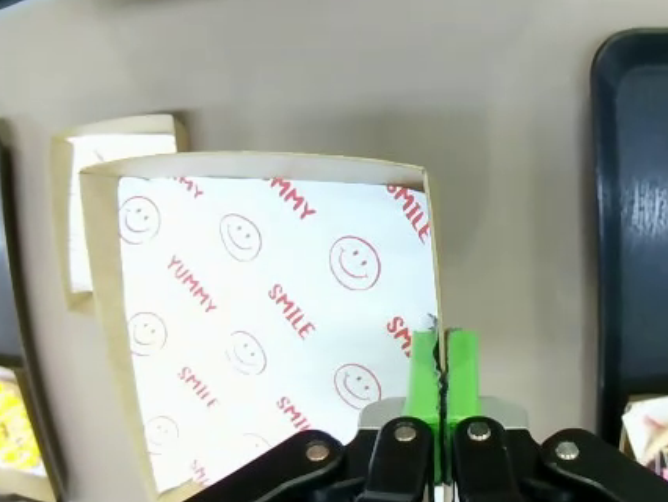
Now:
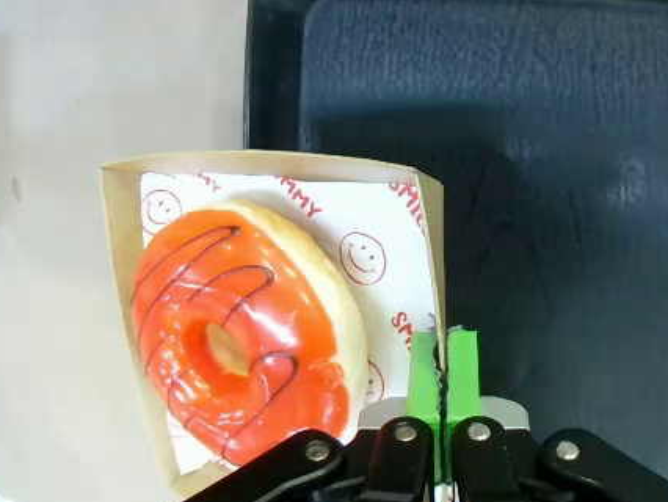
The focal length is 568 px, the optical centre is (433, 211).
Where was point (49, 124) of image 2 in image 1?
hidden
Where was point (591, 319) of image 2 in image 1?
out of view
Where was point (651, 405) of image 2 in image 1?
out of view
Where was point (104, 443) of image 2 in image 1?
out of view
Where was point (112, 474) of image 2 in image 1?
out of view
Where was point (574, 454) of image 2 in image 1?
on the gripper
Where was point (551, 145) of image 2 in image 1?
out of view
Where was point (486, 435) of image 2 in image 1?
on the gripper
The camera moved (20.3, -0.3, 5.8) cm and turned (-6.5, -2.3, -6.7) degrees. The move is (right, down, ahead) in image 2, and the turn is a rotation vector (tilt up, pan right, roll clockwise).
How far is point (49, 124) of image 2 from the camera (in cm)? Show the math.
Same point in image 1: hidden, so can't triangulate
Depth ≈ 31.8 cm
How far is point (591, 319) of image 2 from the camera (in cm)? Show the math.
Same point in image 1: out of view, so can't triangulate
Depth ≈ 27.0 cm
